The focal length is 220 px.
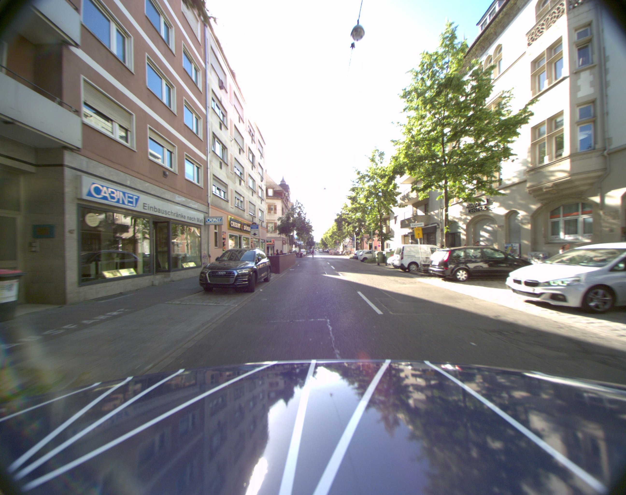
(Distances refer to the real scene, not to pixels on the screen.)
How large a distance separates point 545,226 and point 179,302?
1811 cm

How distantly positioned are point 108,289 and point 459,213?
75.7 ft

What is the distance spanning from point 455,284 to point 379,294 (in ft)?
14.7

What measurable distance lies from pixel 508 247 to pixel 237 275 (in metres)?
16.5

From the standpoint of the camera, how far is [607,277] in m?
4.94

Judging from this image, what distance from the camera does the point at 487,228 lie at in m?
16.5

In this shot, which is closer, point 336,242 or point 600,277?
point 600,277

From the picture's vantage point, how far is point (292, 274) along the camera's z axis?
1564cm

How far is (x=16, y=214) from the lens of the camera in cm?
571

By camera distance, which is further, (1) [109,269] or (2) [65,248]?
(1) [109,269]

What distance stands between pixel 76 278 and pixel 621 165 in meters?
19.7

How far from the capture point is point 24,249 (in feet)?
18.9

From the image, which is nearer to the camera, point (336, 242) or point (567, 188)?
point (567, 188)

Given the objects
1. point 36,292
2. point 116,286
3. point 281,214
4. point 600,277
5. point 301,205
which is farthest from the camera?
point 301,205

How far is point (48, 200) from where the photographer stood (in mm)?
5760

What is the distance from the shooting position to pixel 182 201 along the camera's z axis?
11086 millimetres

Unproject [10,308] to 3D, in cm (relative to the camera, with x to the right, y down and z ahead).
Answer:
(-632, 122, 458)

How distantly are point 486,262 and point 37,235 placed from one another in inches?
608

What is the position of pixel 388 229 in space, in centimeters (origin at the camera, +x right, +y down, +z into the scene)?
(1231, -338, 3637)

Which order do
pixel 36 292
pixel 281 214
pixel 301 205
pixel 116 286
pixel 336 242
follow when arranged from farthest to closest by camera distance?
pixel 336 242 > pixel 301 205 > pixel 281 214 > pixel 116 286 > pixel 36 292

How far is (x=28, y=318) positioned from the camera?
17.0 feet

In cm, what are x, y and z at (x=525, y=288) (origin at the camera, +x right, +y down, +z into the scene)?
(560, 102, 583)

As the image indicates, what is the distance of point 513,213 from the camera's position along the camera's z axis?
1396cm
